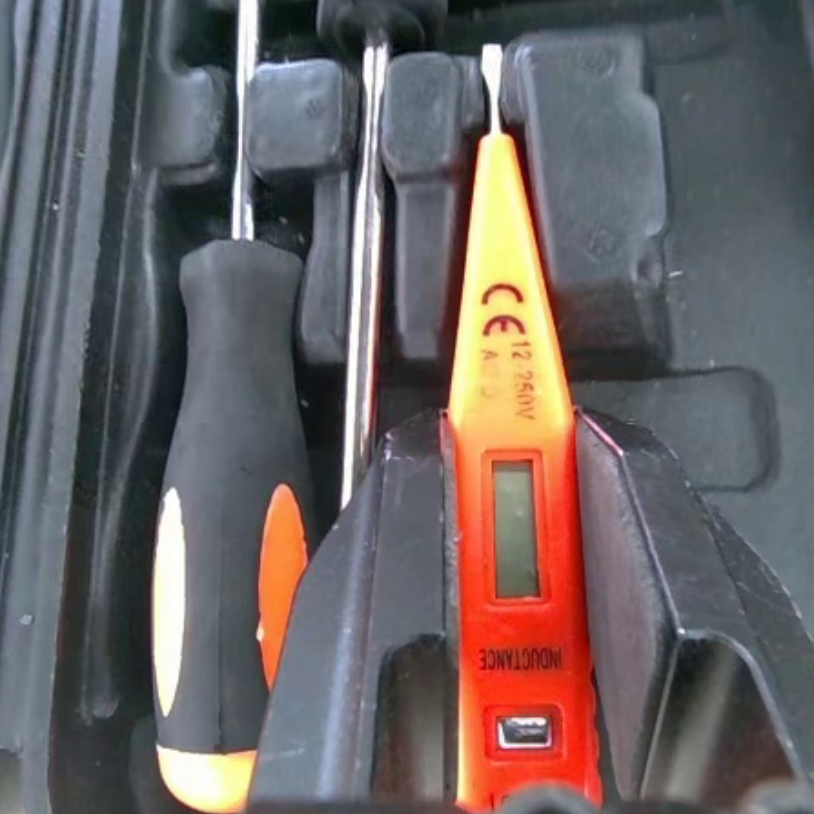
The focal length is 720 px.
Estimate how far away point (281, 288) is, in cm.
11.0
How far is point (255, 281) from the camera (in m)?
0.108
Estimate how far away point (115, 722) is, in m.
0.101
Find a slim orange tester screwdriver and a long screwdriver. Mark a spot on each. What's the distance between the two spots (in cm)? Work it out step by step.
Slim orange tester screwdriver: pixel (527, 689), depth ≈ 8.4 cm
Long screwdriver: pixel (239, 439), depth ≈ 10.3 cm
Offset in the image plane ≈ 4.8 cm
Depth offset = 10.3 − 8.4 = 1.9 cm
Total distance = √(offset in the image plane² + depth offset²) = √(4.8² + 1.9²) = 5.2 cm
